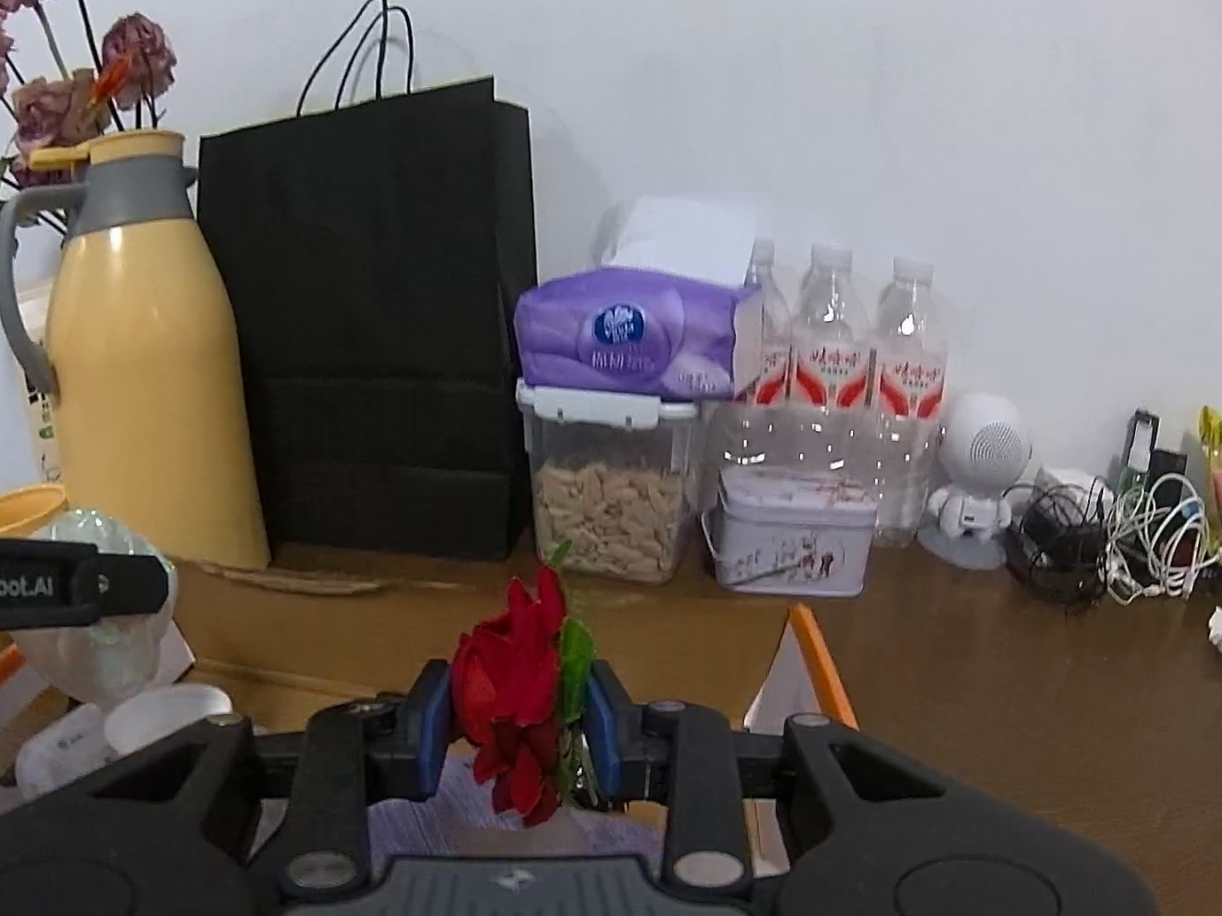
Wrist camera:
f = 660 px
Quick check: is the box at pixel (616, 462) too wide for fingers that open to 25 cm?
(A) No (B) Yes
A

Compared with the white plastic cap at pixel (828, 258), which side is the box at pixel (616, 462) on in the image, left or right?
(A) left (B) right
A

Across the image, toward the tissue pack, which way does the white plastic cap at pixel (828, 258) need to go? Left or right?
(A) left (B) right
A

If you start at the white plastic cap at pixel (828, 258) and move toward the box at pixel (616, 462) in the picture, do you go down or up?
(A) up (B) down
B

